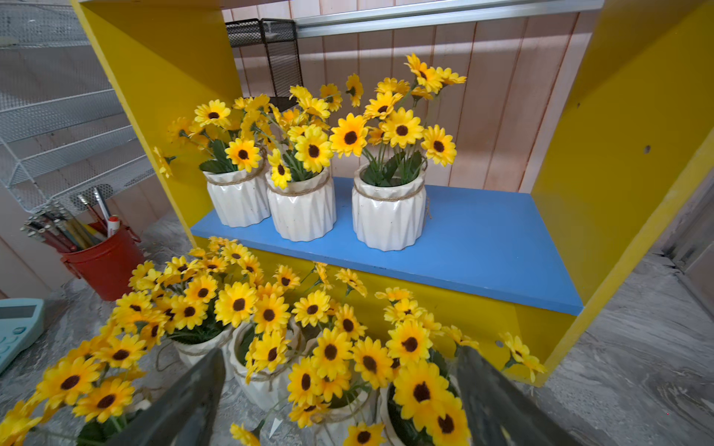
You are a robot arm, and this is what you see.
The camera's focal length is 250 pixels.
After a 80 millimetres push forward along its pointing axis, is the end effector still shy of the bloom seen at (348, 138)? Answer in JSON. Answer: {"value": true}
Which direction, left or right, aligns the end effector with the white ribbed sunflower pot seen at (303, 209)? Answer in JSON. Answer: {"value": "left"}
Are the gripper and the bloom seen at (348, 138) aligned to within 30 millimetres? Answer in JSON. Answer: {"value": false}
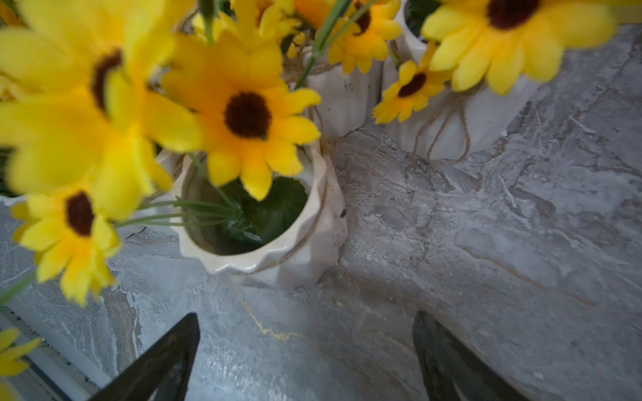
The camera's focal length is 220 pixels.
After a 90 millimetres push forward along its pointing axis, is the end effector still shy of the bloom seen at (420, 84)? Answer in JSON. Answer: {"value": false}
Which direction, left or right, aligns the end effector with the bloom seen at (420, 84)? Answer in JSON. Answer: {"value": "right"}
